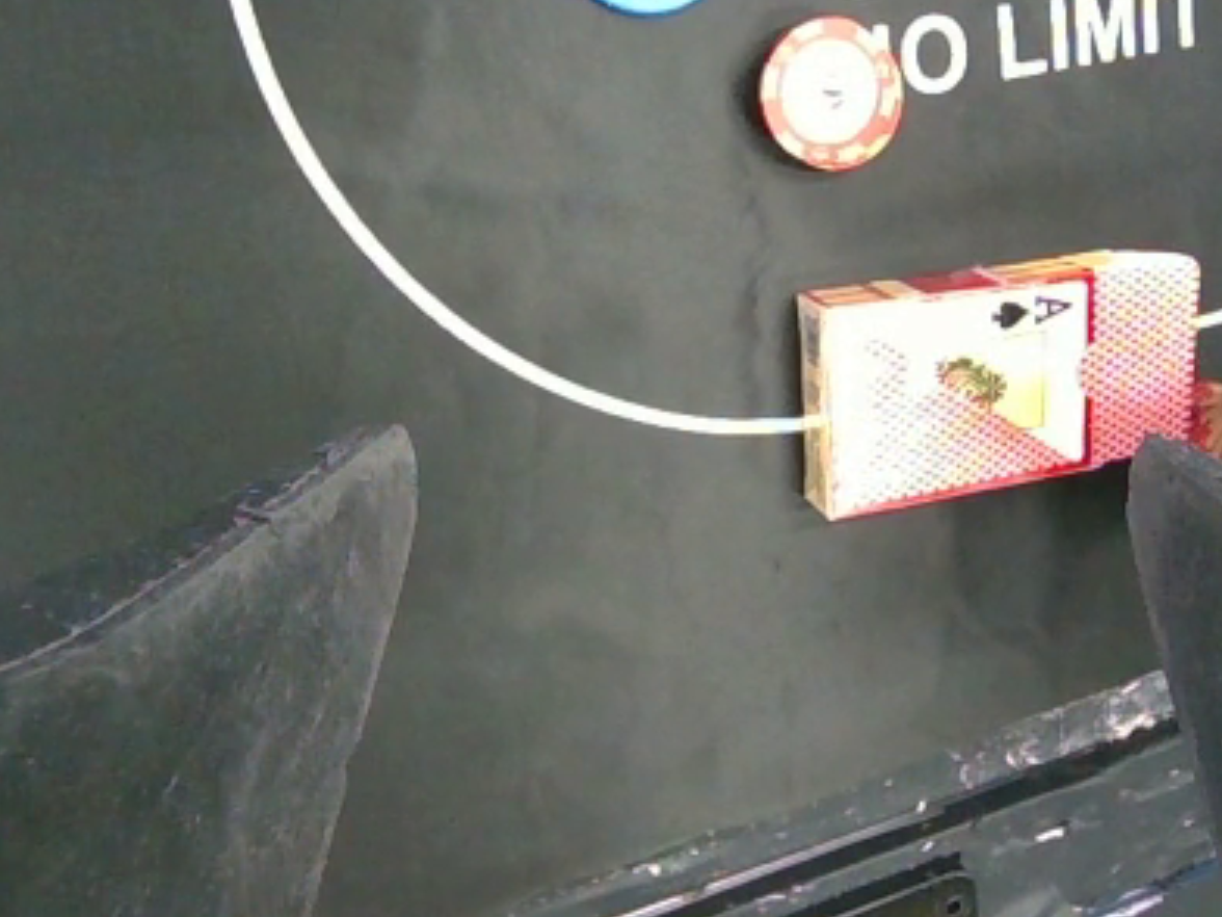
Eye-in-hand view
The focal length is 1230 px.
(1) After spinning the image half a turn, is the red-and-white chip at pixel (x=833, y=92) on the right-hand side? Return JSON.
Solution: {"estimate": "no"}
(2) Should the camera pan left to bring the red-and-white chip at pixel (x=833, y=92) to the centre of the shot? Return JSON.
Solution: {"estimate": "no"}
